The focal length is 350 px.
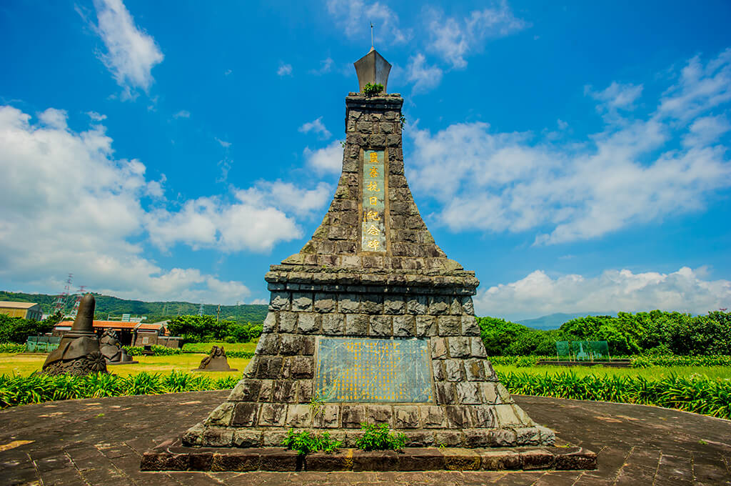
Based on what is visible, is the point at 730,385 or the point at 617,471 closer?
the point at 617,471

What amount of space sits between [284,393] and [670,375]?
36.0 feet

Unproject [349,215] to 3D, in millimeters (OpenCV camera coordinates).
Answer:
(-273, -467, 5879)

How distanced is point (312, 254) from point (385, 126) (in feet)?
9.33

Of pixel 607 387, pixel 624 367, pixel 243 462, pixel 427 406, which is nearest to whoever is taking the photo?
pixel 243 462

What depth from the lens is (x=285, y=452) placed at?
4.14 metres

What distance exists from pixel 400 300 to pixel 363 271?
714 mm

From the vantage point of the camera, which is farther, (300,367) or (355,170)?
(355,170)

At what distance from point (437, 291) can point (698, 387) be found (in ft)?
24.6

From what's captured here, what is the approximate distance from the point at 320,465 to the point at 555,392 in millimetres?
8274

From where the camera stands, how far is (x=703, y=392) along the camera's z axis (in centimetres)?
774

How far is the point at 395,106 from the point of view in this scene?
656 centimetres

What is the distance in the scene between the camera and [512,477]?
3.95 meters

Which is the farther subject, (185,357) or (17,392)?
(185,357)

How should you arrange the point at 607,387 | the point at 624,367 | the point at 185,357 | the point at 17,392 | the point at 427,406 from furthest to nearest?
the point at 185,357 → the point at 624,367 → the point at 607,387 → the point at 17,392 → the point at 427,406

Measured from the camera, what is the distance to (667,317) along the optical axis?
29453 millimetres

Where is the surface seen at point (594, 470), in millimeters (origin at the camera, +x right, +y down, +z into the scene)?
(2768, 2750, 4188)

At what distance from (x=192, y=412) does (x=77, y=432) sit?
1.89m

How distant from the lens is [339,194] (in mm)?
6023

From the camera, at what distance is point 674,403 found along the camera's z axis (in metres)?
8.16

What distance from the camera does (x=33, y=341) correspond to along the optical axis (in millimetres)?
26641

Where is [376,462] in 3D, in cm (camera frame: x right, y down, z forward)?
(13, 259, 408)

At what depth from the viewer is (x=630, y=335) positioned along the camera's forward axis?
106ft
